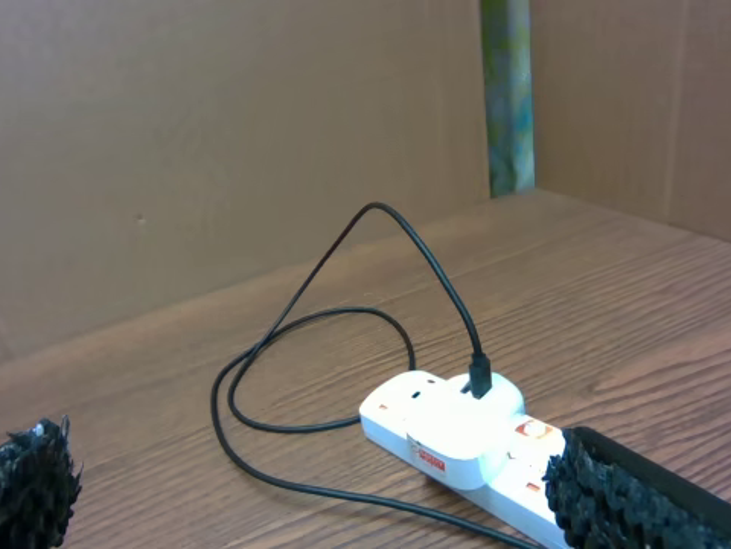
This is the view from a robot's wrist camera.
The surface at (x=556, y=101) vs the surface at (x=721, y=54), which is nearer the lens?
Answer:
surface at (x=721, y=54)
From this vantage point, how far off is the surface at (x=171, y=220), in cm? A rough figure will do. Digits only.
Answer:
57
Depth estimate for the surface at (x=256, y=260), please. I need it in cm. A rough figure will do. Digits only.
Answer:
63
